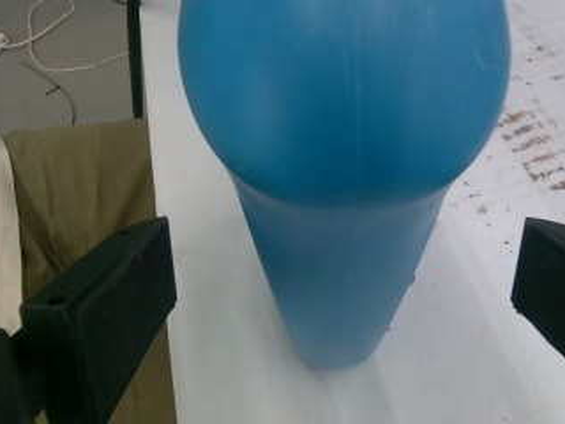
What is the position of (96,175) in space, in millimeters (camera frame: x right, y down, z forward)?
(-178, -35, 379)

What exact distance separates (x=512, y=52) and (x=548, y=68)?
1.10 inches

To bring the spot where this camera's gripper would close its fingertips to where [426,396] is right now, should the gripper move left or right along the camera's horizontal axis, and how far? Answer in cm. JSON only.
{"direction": "right", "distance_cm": 5.1}

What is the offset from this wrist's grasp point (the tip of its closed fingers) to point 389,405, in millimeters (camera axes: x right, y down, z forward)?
(33, 83, 62)

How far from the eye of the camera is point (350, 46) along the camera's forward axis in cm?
4.5

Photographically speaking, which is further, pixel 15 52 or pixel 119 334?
pixel 15 52

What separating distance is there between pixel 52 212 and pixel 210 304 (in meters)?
0.226

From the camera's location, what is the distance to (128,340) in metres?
0.075

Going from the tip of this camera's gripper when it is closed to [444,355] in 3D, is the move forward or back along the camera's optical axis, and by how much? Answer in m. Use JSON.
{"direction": "forward", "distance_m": 0.070}

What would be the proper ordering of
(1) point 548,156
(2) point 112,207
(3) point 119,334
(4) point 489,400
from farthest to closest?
(2) point 112,207 > (1) point 548,156 > (4) point 489,400 > (3) point 119,334

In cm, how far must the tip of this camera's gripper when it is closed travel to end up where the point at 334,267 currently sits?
3.9

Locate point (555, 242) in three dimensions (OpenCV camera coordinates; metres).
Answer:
(0.059, 0.007, 0.079)

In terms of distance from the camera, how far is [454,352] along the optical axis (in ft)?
0.597

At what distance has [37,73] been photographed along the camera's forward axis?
52.38 inches

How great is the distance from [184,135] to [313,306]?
202 millimetres

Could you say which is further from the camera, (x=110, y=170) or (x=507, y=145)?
(x=110, y=170)

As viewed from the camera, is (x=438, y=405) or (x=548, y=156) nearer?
(x=438, y=405)

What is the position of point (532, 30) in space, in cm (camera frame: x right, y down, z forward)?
(19.8, -14.4, 28.9)

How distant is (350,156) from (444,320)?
17.1 centimetres

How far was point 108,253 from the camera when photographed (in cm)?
7.8

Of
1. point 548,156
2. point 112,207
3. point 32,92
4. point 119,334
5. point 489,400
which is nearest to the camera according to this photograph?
point 119,334

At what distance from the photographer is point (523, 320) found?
0.186 m

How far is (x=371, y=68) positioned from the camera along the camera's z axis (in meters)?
0.046

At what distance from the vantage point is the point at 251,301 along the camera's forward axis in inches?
8.10

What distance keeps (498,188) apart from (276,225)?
208 millimetres

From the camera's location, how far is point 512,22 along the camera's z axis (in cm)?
29.6
